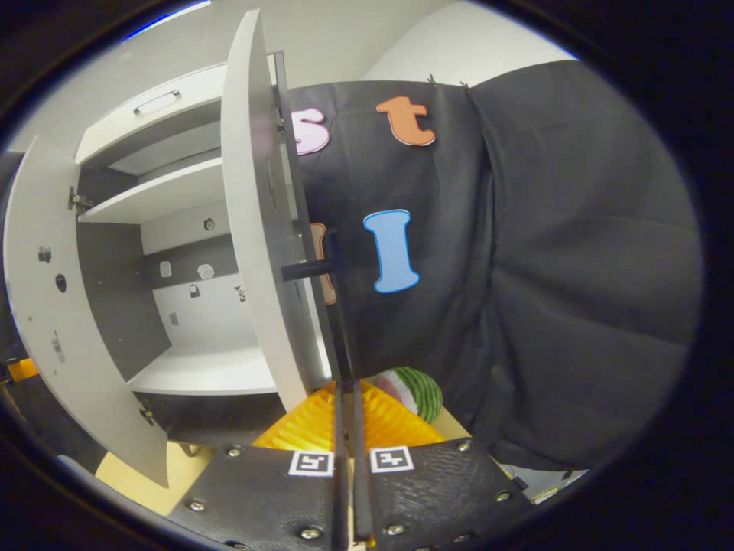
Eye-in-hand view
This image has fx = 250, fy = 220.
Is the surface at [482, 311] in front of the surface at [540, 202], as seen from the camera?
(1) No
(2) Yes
1
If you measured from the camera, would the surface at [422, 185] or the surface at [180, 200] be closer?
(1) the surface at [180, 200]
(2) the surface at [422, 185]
1
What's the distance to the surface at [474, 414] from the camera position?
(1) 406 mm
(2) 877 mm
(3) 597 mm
2
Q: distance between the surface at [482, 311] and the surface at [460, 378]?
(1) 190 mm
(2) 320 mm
2
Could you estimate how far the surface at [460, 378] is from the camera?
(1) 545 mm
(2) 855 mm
2
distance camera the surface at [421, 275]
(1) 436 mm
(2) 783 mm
2
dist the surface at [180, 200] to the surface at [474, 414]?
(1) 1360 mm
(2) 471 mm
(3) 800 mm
1
